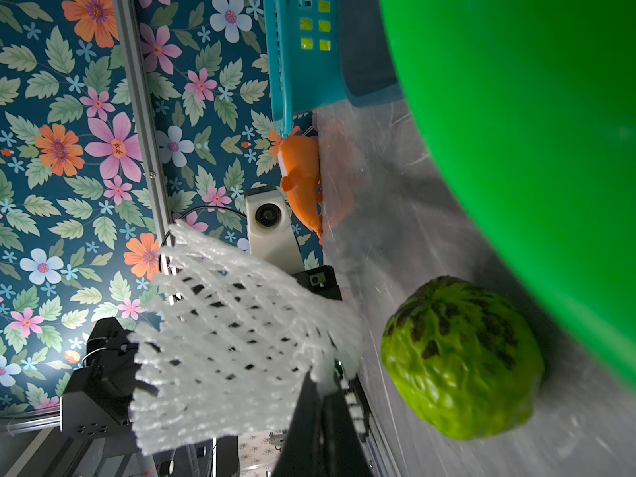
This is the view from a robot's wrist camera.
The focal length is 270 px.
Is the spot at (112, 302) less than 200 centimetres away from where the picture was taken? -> Yes.
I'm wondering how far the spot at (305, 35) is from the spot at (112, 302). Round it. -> Looks like 81 centimetres.
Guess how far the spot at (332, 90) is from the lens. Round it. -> It's 20 centimetres away.
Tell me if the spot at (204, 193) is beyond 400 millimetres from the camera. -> Yes.
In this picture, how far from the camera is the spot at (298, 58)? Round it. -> Roughly 17 centimetres.
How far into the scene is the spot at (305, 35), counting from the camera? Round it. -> The spot at (305, 35) sits about 17 centimetres away.
